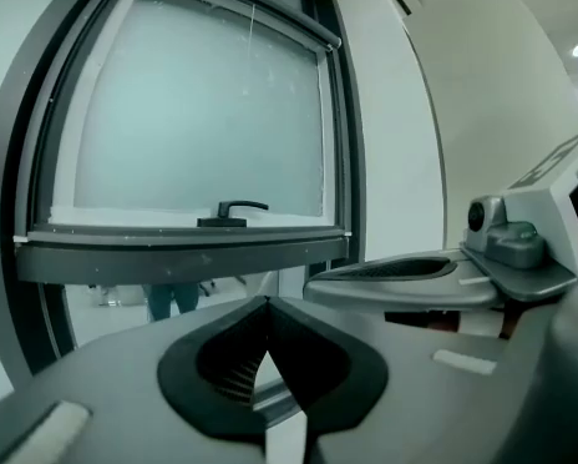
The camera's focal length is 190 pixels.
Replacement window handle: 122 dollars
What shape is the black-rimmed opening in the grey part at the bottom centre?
It is roughly diamond-shaped, with rounded corners at the sides.

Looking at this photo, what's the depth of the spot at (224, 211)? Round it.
0.53m.

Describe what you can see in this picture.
A wide-angle view over grey gripper parts with black inserts shows a dark-framed frosted window with a black handle, pale walls, and part of a person's legs visible below the window.

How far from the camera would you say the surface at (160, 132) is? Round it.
0.41m.

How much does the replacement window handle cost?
The replacement window handle costs 122 dollars.

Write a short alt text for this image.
Grey gripper parts in front of a frosted window with a dark frame.

